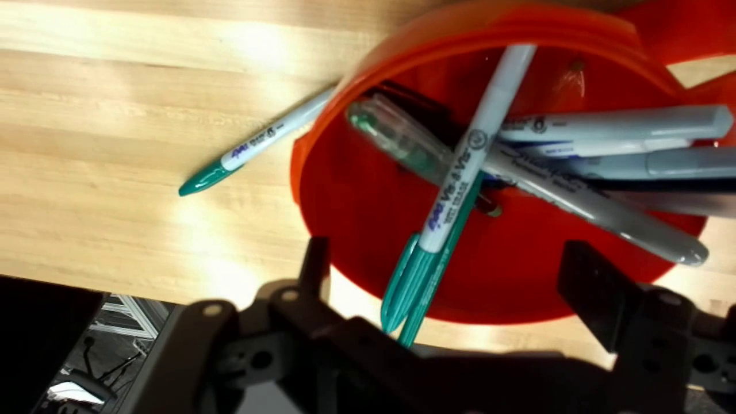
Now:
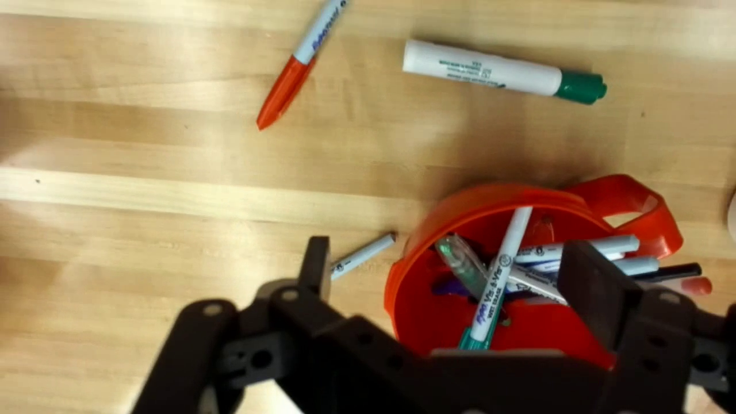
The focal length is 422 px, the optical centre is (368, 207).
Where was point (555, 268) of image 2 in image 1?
[564, 154]
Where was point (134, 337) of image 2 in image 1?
[67, 203]
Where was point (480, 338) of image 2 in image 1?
[434, 248]
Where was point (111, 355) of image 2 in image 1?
[52, 219]
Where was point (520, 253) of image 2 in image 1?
[507, 127]
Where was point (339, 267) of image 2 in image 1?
[270, 132]
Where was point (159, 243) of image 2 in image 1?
[43, 94]
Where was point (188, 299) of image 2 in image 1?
[107, 164]
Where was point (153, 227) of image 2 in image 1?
[26, 72]
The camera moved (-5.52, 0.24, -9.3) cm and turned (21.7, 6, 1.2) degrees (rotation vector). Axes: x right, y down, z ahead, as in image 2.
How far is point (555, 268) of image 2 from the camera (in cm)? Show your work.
Match in image 1: (564, 154)
Lens distortion: small
With the camera's turn undone = (564, 154) rotated by (-21.7, -6, -1.2) degrees = (517, 312)
Shift in y = 312 − 268 = 44 px
Pixels from centre = 312 − 207 = 105 px
Depth = (focal length × move down − pixels from centre × move ahead) ÷ shift = (422 × 0.24 − 105 × (-9.3)) ÷ 44 = (101.28 − (-976.5)) ÷ 44 = 1077.78 ÷ 44 = 24.5 cm
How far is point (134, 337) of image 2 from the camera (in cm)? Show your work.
Match in image 1: (67, 203)
Lens distortion: small
With the camera's turn undone = (67, 203) rotated by (-21.7, -6, -1.2) degrees = (-32, 386)
Shift in x = -32 − 134 = -166 px
Pixels from centre = -32 − 368 = -400 px
Depth = (focal length × move right − pixels from centre × move ahead) ÷ shift = (422 × (-5.52) − (-400) × (-9.3)) ÷ (-166) = (-2329.44 − 3720) ÷ (-166) = -6049.44 ÷ (-166) = 36.4 cm
